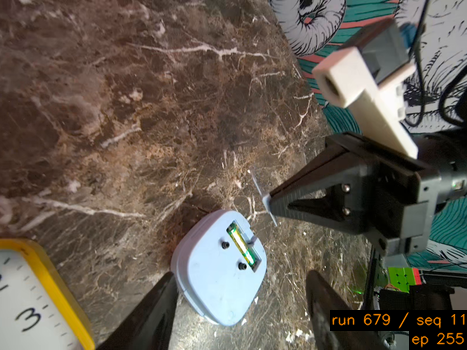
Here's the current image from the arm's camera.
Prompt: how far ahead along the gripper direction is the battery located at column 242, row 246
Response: Estimated 9.3 centimetres.

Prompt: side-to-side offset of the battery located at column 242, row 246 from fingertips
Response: 0.3 centimetres to the right, more or less.

